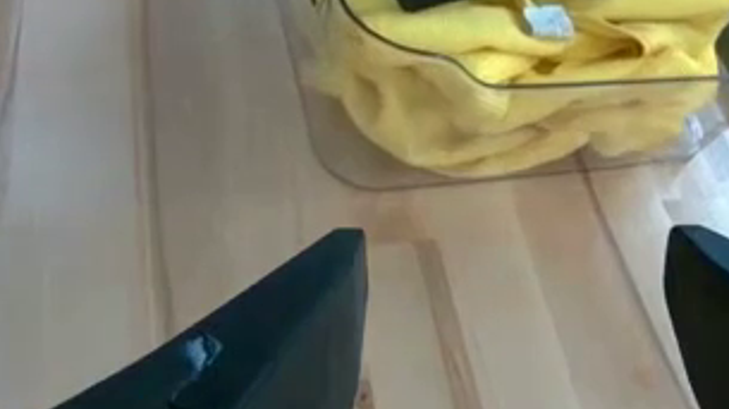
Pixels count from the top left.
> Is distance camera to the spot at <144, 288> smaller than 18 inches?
yep
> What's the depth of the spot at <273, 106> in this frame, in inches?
The depth is 14.9 inches.
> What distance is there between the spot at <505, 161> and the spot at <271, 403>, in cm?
It comes to 31.2 centimetres.
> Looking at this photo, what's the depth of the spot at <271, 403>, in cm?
It's about 6.7 centimetres away.
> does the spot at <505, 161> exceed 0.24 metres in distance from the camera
yep
